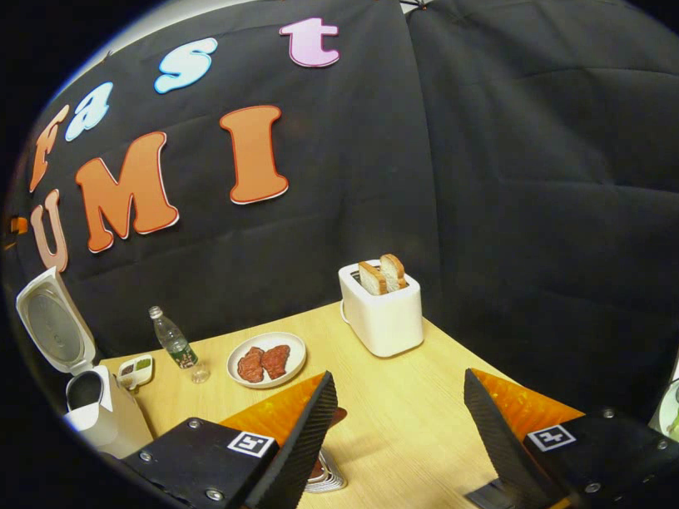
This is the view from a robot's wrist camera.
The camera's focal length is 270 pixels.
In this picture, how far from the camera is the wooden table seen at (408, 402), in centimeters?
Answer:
35.5cm.
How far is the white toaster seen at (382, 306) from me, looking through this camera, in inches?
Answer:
17.0in.
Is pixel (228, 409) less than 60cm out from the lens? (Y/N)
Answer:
Y.
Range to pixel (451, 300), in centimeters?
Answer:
83.0cm.
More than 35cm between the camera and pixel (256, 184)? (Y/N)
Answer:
Y.
